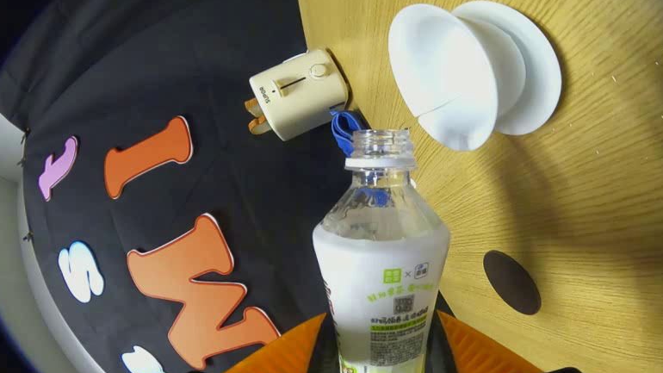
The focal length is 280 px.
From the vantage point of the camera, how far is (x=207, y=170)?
0.617 meters

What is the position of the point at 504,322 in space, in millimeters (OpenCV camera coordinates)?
(249, 232, 303)

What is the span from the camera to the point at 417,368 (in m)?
0.101

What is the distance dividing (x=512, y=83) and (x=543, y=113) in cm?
2.7

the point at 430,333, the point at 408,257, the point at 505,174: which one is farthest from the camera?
the point at 505,174

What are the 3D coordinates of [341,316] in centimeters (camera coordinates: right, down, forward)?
(0.2, 6.0, 10.1)

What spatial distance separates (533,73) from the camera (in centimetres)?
9.6

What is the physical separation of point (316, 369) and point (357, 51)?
0.380 meters

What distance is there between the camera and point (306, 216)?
57.5 centimetres

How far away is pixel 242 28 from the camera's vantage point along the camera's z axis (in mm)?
536

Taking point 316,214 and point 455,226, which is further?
point 316,214

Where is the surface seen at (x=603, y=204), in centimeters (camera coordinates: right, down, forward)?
(14.9, 0.9, 9.7)

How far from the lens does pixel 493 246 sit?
0.251 m

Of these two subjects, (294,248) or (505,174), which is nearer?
(505,174)

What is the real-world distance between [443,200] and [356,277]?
273mm

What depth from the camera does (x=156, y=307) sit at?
1.667 ft

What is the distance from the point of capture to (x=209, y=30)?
0.520 m

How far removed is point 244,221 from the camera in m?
0.569

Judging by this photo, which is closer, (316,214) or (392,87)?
(392,87)

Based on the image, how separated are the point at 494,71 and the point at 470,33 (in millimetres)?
20

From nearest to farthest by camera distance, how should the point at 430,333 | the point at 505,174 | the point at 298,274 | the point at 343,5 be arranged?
1. the point at 430,333
2. the point at 505,174
3. the point at 343,5
4. the point at 298,274

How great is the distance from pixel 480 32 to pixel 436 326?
6.03 inches

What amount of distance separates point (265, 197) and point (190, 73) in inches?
15.61
